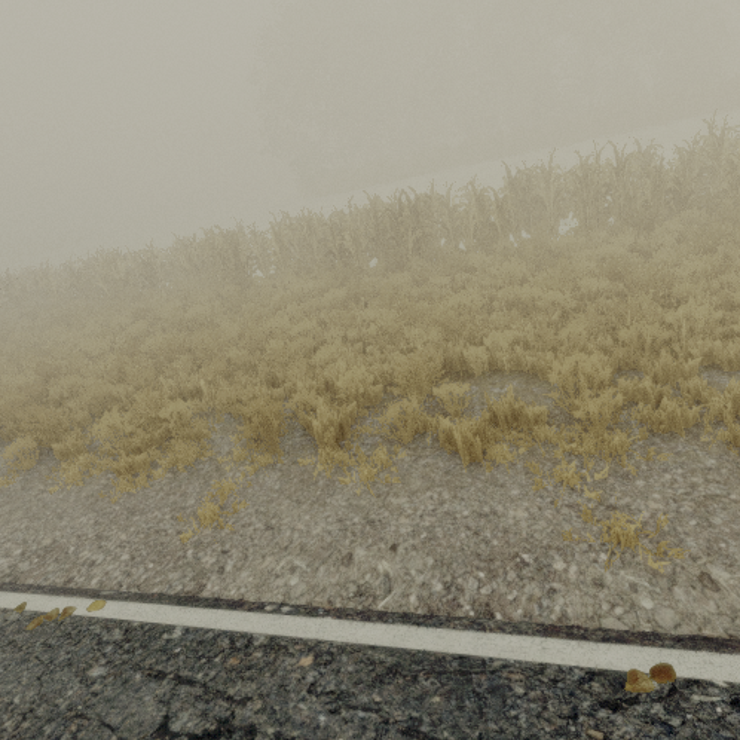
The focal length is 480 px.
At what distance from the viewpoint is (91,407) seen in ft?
26.2

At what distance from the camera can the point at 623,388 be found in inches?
205

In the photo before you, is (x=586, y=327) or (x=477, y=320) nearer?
(x=586, y=327)

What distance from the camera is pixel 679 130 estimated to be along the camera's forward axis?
25.9 meters

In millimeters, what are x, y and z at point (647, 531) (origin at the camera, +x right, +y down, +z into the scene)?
(2009, 1169, 3684)

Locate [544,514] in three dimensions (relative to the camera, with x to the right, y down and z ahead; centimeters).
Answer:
(143, 119, 410)

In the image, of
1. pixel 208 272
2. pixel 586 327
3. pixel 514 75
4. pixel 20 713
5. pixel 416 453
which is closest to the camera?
pixel 20 713

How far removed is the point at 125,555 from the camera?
15.3 ft

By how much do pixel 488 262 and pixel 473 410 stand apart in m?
5.15

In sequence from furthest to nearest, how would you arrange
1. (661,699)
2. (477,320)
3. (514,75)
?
1. (514,75)
2. (477,320)
3. (661,699)

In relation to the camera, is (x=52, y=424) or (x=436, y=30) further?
(x=436, y=30)

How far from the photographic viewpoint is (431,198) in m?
12.1

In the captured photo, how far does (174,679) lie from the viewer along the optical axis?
3.21 metres

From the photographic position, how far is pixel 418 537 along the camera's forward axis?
415 centimetres

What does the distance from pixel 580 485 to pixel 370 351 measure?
4.22 meters

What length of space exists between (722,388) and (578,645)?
350cm

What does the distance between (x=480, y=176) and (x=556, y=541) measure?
28791mm

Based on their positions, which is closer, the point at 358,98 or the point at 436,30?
the point at 436,30

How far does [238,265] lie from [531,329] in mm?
9881

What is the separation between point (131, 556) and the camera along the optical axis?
15.1ft
